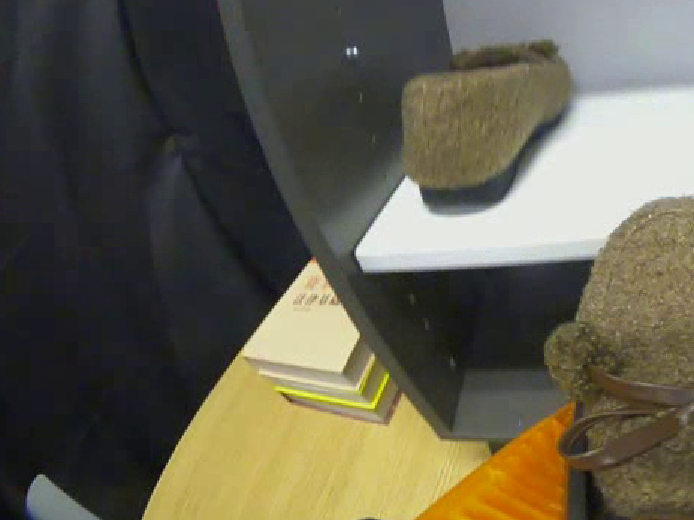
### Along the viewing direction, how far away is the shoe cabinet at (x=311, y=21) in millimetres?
259 millimeters

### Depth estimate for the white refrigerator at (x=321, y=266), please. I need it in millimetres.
can't see any white refrigerator

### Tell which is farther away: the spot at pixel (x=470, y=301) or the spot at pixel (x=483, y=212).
the spot at pixel (x=470, y=301)

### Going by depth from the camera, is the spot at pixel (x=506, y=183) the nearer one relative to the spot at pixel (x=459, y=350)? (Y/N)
Y

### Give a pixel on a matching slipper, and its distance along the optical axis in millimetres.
(x=483, y=114), 264 millimeters

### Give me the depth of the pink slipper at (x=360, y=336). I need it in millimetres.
not visible

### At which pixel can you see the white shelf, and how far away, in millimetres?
(x=670, y=171), 246 millimeters

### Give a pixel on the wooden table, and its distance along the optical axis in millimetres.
(x=281, y=486), 544 millimeters

